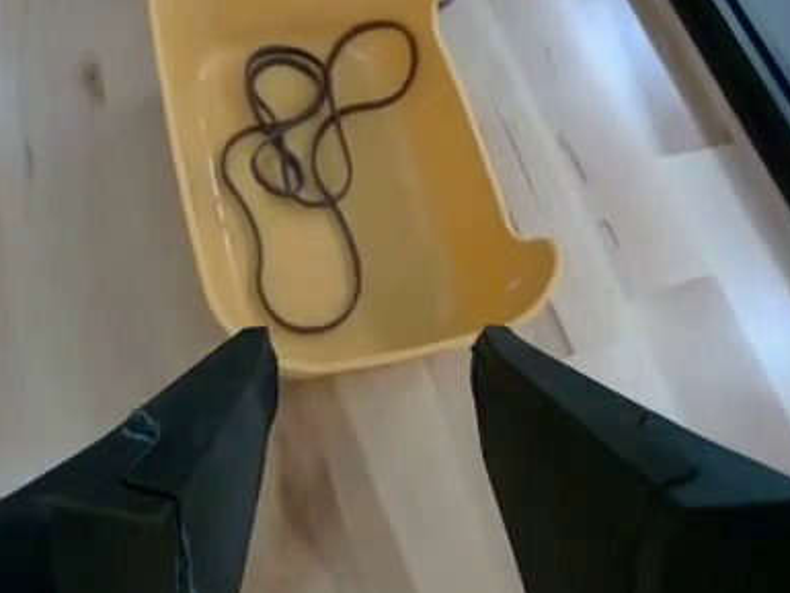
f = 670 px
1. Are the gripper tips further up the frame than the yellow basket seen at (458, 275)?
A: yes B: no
B
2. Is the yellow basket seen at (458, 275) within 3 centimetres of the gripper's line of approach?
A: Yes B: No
B
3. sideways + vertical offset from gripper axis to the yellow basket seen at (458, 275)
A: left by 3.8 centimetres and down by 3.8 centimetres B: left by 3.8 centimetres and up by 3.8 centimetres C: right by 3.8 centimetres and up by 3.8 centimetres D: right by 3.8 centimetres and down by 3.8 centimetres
D
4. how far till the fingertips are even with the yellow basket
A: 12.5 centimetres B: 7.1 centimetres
A
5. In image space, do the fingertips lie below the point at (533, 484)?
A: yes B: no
B
